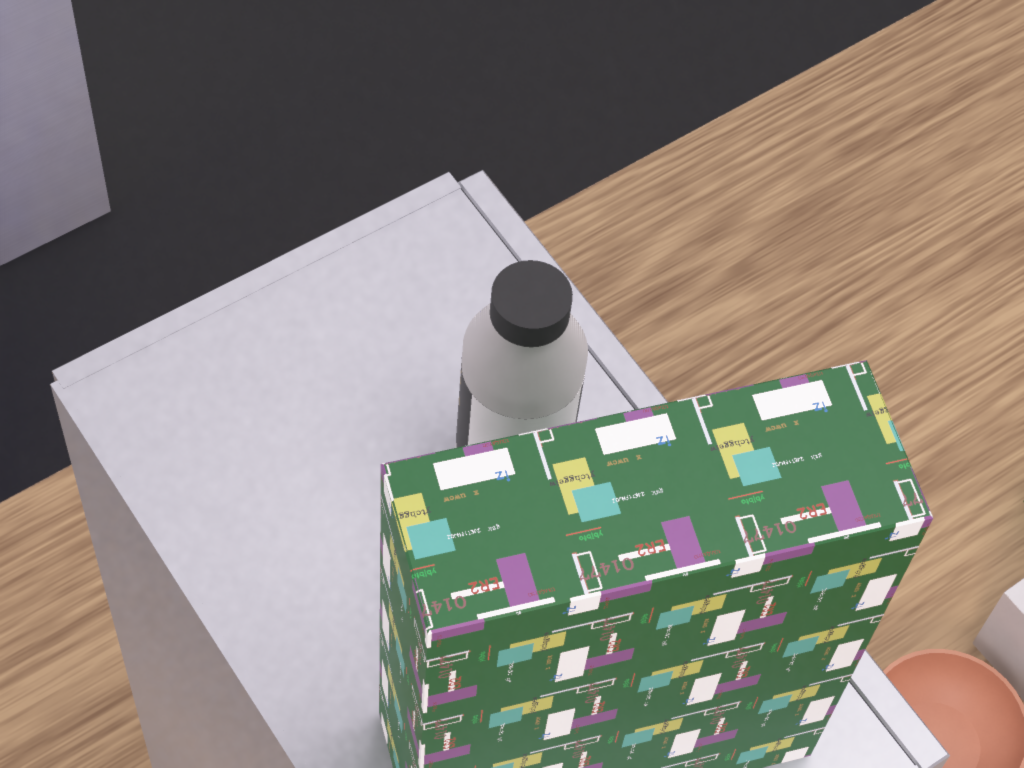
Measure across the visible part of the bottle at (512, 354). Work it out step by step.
Actual size: about 4.7 cm
Edges: (462, 351), (586, 360)
Size in pixels = sqrt((586 - 462)^2 + (360 - 351)^2) = 124 px
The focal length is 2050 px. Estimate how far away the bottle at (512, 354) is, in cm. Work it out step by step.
Depth = focal length * actual size / size in pixels = 2050 * 4.7 / 124 = 77.7 cm
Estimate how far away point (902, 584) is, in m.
1.472
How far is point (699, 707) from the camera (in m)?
0.715
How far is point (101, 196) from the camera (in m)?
2.470
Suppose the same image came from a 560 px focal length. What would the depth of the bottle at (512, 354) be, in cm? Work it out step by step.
Depth = focal length * actual size / size in pixels = 560 * 4.7 / 124 = 21.2 cm
